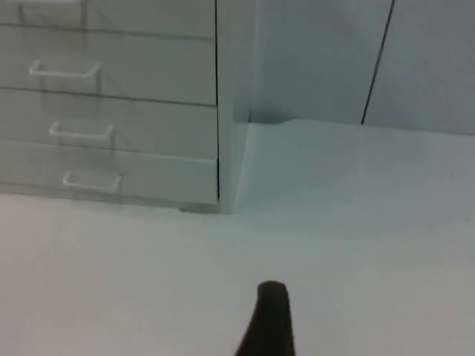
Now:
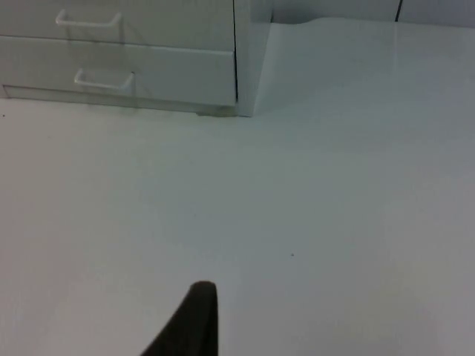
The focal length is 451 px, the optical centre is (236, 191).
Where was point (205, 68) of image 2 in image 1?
[190, 172]
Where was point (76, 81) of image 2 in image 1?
[64, 182]
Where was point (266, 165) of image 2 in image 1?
[247, 264]
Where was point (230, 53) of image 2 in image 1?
[213, 160]
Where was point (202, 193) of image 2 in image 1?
[185, 293]
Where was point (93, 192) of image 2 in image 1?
[77, 293]
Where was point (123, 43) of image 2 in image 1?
[113, 149]
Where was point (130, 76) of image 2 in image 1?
[118, 178]
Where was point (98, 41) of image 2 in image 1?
[89, 147]
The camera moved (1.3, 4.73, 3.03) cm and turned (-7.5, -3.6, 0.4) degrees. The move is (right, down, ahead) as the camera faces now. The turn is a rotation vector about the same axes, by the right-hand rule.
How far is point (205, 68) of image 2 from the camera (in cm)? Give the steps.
In image 1: (190, 172)
Lens distortion: small
Corrected for the turn = (190, 172) rotated by (7.5, 3.6, -0.4) degrees = (218, 113)
Shift in y = 113 - 68 = 45 px
Pixels from centre = 113 - 191 = -78 px
Depth = (focal length · move down - pixels from centre · move ahead) / shift = (451 · 4.73 - (-78) · 3.03) / 45 = (2133.23 - (-236.34)) / 45 = 2369.57 / 45 = 52.7 cm
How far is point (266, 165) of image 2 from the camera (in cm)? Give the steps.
In image 1: (247, 264)
Lens distortion: small
Corrected for the turn = (247, 264) rotated by (7.5, 3.6, -0.4) degrees = (275, 204)
Shift in y = 204 - 165 = 39 px
Pixels from centre = 204 - 191 = 13 px
Depth = (focal length · move down - pixels from centre · move ahead) / shift = (451 · 4.73 - 13 · 3.03) / 39 = (2133.23 - 39.39) / 39 = 2093.84 / 39 = 53.7 cm
